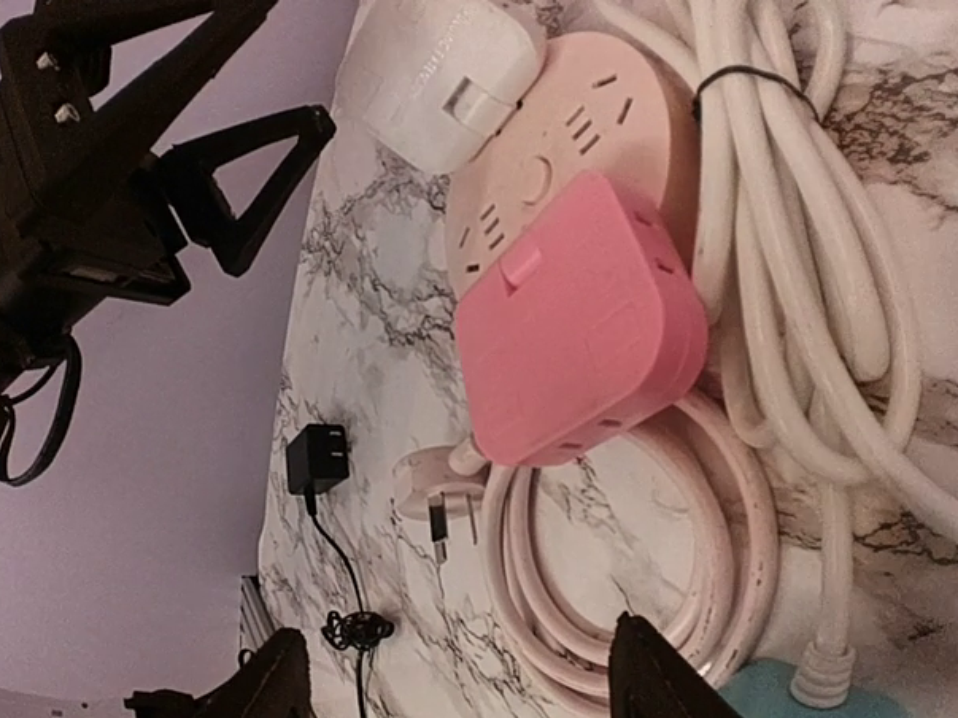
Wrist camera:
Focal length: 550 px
Does forward motion of 6 cm put the gripper's fingertips on the near side of the point level with the white plug @ (436, 72)? Answer: yes
Retreating from the white plug @ (436, 72): gripper down or up in the image? Answer: down
